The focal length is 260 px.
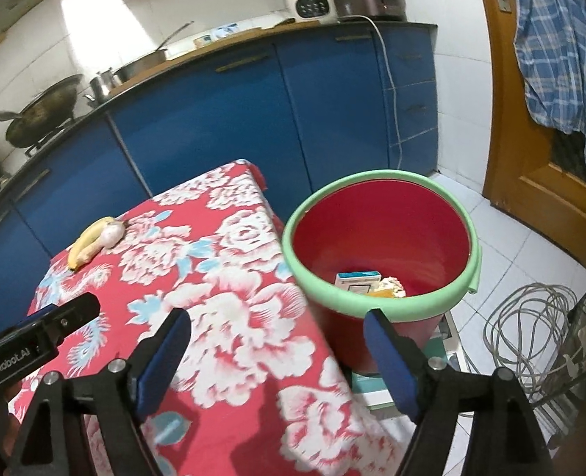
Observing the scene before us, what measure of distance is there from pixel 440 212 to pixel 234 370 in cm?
33.1

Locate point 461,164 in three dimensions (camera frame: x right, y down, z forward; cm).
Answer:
(84.4, -36.5, 106.9)

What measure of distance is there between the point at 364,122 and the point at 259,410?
916mm

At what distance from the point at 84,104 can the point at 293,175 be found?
36.65 inches

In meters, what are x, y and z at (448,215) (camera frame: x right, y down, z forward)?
(0.217, -0.032, 0.318)

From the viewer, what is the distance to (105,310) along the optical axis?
0.907 ft

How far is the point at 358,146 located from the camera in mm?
884

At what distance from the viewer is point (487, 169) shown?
897mm

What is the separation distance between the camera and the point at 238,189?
416 mm

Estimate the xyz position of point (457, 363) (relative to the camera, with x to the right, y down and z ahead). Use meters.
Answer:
(0.294, 0.217, 0.352)

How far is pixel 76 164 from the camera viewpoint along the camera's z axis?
472mm

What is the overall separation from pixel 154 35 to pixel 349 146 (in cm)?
93.9

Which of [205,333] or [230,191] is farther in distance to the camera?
[230,191]

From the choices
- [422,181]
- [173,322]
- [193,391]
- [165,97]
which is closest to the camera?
[173,322]

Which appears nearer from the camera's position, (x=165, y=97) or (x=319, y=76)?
(x=165, y=97)

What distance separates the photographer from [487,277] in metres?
0.73

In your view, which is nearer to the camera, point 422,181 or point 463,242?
point 463,242

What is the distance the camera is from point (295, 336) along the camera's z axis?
20.4 cm

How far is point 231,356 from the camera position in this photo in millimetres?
201

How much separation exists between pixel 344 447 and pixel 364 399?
28.3 centimetres

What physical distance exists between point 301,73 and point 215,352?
28.91 inches

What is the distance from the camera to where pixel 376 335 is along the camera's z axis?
0.327 ft

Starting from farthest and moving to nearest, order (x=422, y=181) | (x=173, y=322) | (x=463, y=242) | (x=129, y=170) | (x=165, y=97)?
(x=129, y=170)
(x=165, y=97)
(x=422, y=181)
(x=463, y=242)
(x=173, y=322)
